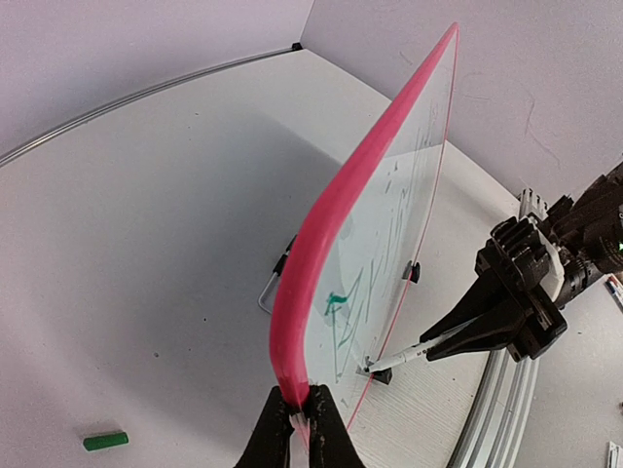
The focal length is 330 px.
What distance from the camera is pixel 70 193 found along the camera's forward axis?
0.362 meters

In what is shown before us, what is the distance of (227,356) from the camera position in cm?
31.3

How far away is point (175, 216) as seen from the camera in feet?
1.293

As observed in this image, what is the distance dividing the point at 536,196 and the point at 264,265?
73.4cm

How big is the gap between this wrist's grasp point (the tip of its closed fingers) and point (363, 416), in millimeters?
272

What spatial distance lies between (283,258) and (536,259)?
0.292 metres

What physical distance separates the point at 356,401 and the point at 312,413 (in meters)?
0.284

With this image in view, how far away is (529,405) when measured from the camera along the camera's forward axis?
35.8cm

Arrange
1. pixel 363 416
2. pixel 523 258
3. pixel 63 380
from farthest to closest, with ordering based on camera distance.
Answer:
pixel 363 416, pixel 63 380, pixel 523 258

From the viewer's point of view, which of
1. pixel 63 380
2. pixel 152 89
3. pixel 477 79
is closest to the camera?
pixel 63 380

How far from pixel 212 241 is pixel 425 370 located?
0.307 m

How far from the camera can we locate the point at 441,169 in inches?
25.80

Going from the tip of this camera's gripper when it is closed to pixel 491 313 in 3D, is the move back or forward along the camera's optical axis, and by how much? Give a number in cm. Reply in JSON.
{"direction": "forward", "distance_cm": 12.5}

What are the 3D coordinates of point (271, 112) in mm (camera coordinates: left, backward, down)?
(60, -590, -214)

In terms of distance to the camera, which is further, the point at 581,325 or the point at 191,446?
the point at 581,325

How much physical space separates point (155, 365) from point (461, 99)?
2.692ft

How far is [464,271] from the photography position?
491 millimetres

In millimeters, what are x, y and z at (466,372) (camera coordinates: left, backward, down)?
(-219, -378, 193)

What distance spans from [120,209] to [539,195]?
2.959ft

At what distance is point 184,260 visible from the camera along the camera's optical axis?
362 mm

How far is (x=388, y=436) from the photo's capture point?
30.4cm

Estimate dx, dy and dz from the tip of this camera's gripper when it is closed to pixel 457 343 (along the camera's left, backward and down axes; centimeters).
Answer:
(-11.8, -13.2, 3.7)

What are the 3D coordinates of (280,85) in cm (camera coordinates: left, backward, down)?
(4.8, -66.5, -30.4)

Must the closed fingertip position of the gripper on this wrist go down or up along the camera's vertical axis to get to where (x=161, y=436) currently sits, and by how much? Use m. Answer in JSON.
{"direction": "down", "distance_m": 0.140}

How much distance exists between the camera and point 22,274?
28.0 cm

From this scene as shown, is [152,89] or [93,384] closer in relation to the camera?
[93,384]

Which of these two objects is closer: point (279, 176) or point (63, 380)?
point (63, 380)
